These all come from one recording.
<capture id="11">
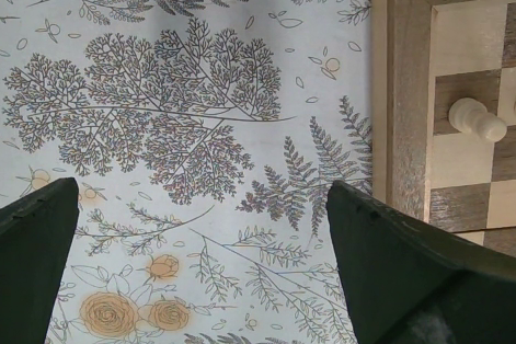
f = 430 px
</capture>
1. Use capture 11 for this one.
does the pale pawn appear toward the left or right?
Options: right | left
right
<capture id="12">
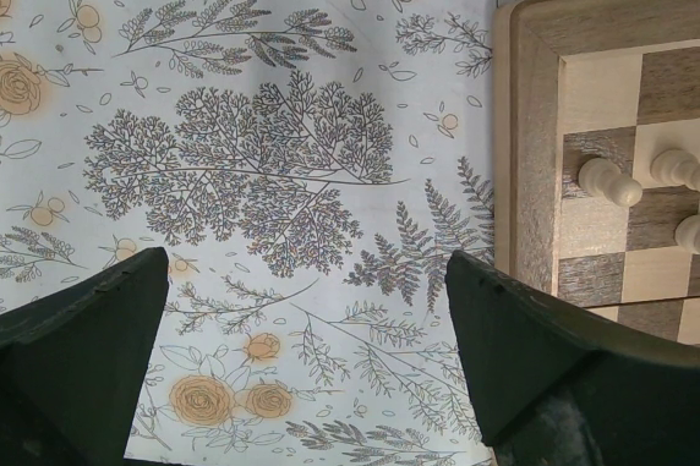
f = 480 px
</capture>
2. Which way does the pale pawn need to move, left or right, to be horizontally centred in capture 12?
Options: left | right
left
